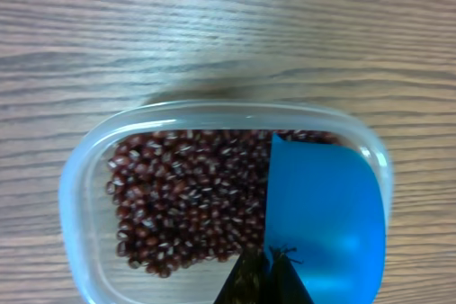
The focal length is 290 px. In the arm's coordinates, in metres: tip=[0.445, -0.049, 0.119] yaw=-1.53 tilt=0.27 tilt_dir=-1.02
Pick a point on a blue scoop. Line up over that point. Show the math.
Blue scoop: pixel (332, 224)
Spot straight below the gripper: (238, 177)
Offset right in the image ~ 0.027 m
Offset up in the image ~ 0.005 m, after correcting for the viewing angle (in raw pixels, the point is below the landing spot)
Image right, in the arm's axes = (cos(yaw), sin(yaw)) = (cos(-1.53), sin(-1.53)) = (0.041, -0.999)
Image up, in the arm's axes = (-sin(yaw), cos(yaw)) = (0.999, 0.041)
Move = offset right * image right + offset up * image up = 0.027 * (0.041, -0.999) + 0.005 * (0.999, 0.041) = (0.006, -0.027) m
Target = tip + move = (0.445, -0.049) + (0.006, -0.027) = (0.451, -0.076) m
Distance to move = sqrt(0.006**2 + (-0.027)**2) = 0.028 m
Already lined up (within 0.02 m)? 0.028 >= 0.02, so no
